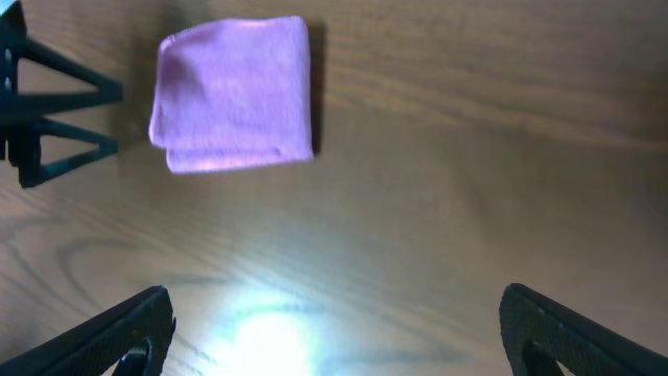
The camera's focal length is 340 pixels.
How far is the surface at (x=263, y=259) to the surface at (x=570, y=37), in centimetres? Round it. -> Roughly 32 cm in a straight line.
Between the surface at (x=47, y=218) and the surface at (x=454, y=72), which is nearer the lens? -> The surface at (x=454, y=72), I think.
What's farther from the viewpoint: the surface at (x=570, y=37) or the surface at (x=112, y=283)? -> The surface at (x=112, y=283) lies farther out.
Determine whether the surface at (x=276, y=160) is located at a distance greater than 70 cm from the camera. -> No
